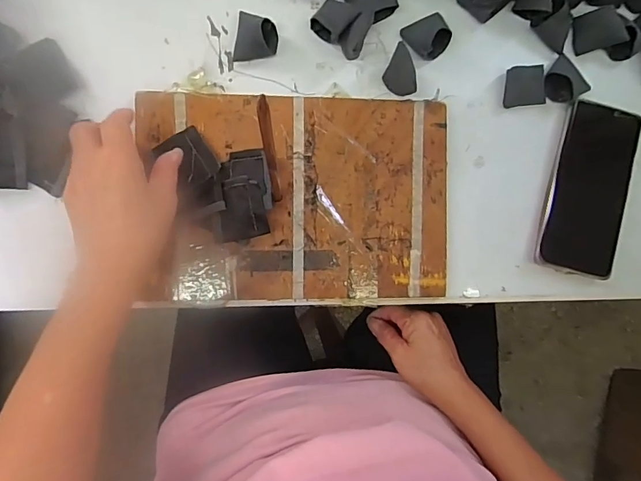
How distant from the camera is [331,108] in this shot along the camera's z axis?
0.384 metres

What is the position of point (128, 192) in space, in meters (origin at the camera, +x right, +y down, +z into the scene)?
(-0.128, -0.032, 0.287)

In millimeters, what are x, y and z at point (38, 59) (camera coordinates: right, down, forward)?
(-239, -153, 366)

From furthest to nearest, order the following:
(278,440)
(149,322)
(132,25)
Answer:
(149,322) → (132,25) → (278,440)

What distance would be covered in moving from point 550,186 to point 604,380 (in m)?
1.076

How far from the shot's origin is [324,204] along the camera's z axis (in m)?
0.383

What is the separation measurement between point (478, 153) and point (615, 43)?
0.524 feet

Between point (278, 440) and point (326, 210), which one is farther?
point (326, 210)

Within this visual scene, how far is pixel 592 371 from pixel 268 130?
125.3 centimetres

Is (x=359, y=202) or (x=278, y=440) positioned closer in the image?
(x=278, y=440)

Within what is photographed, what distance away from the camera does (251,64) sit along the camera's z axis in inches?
15.34

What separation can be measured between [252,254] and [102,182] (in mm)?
134

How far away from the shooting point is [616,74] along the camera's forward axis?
16.61 inches

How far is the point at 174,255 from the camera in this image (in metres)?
0.366

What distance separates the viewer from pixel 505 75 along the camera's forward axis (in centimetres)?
40.6

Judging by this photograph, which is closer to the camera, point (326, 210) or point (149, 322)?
point (326, 210)

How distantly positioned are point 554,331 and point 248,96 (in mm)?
1167

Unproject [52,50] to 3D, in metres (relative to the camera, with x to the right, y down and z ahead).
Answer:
(-0.229, -0.163, 0.370)

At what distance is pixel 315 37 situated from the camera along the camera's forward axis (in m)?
0.396

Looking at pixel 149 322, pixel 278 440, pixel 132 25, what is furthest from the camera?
pixel 149 322

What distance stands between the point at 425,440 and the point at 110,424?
1.016 ft

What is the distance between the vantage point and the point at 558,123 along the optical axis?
412mm

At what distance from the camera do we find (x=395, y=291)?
389 millimetres
